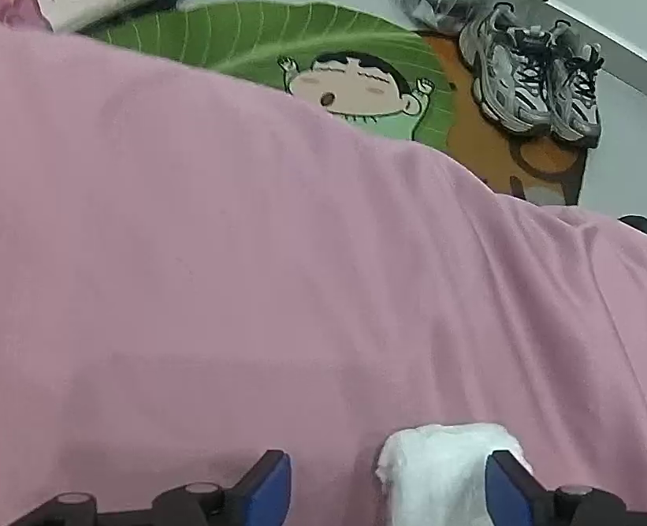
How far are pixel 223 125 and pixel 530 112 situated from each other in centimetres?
73.5

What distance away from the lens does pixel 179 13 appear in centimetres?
80.8

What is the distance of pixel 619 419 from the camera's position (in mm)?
180

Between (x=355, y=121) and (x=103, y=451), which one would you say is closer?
(x=103, y=451)

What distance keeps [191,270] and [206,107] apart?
64mm

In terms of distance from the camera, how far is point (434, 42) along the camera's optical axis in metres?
0.920

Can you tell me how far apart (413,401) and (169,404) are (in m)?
0.072

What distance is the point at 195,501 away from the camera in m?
0.096

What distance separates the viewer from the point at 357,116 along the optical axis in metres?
0.802

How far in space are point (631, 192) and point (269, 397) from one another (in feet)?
3.097

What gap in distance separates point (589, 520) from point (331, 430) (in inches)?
3.60

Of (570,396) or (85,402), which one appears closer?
(85,402)

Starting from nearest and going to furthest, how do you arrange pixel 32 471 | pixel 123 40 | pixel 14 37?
pixel 32 471 < pixel 14 37 < pixel 123 40

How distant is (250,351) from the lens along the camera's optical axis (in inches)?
6.60

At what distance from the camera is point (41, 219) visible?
17.0 cm

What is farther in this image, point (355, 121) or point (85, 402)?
point (355, 121)

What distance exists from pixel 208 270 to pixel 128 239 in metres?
0.027

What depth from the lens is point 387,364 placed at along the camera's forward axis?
175mm

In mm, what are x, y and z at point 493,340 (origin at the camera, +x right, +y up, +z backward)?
(56, -25, -187)

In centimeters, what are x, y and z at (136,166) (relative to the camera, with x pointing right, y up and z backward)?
(-6.2, 3.3, -18.5)

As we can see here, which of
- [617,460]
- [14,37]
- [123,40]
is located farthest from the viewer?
[123,40]

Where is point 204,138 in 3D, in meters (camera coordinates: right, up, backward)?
(-0.041, 0.043, -0.196)

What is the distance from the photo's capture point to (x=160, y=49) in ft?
2.513
